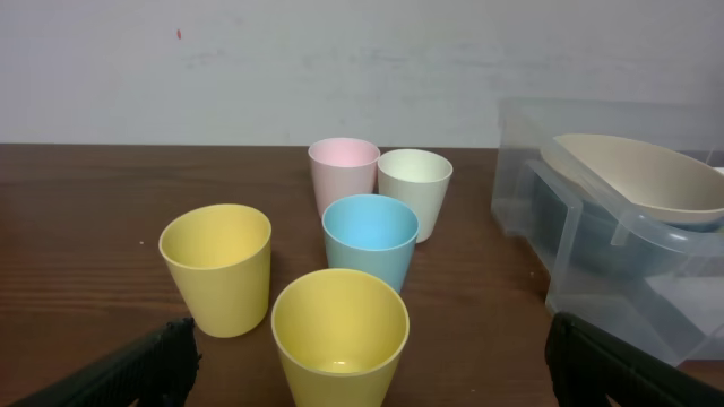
direction to move the yellow cup at (215,248) to reach the blue cup at (370,224), left or right: right
For the container at (635,266) to get to the yellow cup at (215,248), it must be dragged across the image to the left.
